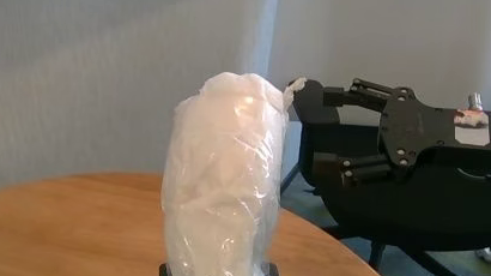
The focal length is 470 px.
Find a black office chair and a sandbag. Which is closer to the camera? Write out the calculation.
Black office chair: at (435, 204), depth ≈ 93.8 cm
Sandbag: at (222, 213), depth ≈ 15.5 cm
Compare the depths: 15.5 < 93.8
Closer to the camera: sandbag
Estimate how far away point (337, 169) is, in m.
0.38
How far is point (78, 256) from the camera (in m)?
0.47
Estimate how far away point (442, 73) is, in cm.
111.9
